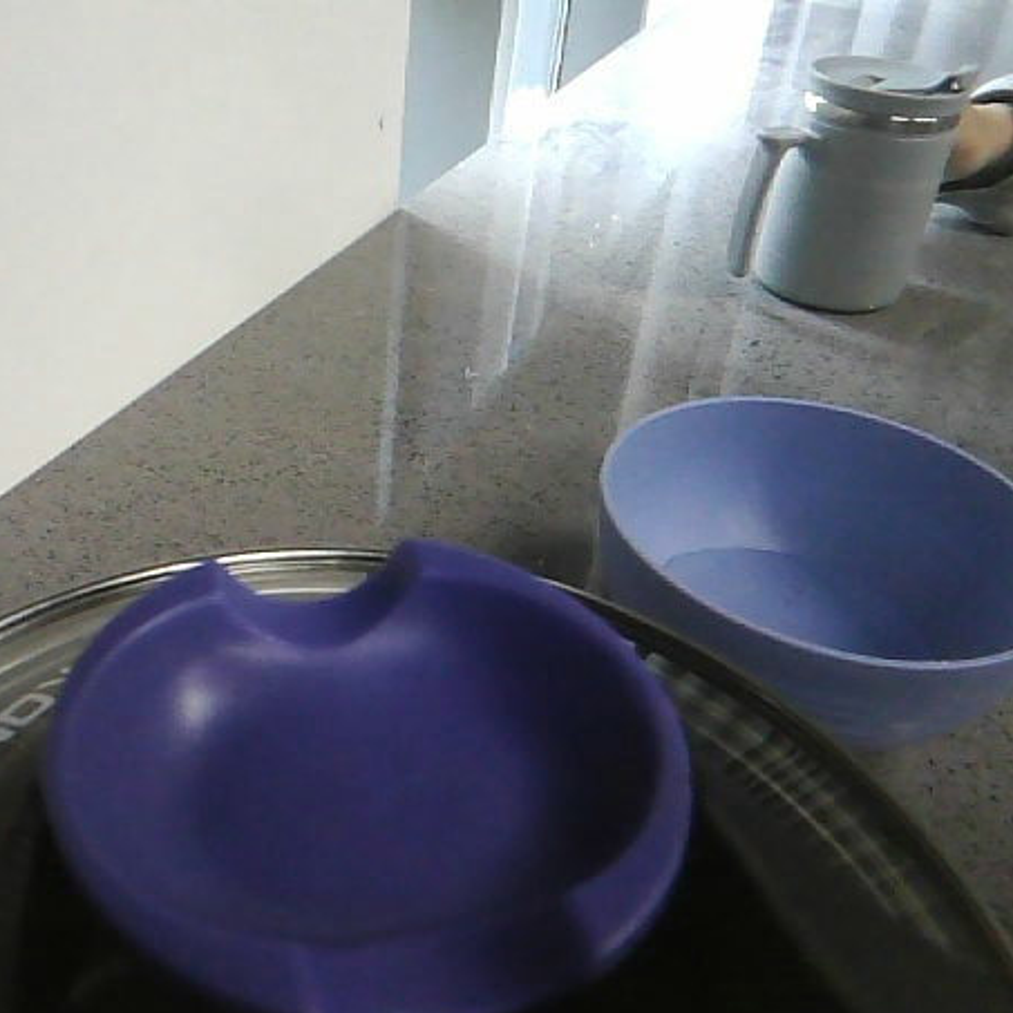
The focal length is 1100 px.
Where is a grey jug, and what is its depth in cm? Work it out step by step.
Location: (839, 195)
Edges: (759, 146), (934, 202)
Apparent span = √((934 - 759)² + (202 - 146)²) = 184 px
Real span ≈ 10.5 cm
Distance from the camera = focal length · real span / apparent span = 1100 · 10.5 / 184 = 62.8 cm
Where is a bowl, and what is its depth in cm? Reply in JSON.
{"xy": [873, 571], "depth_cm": 43.1}
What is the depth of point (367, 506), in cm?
46.5
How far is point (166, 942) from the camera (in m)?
0.09
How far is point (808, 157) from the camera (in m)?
0.61
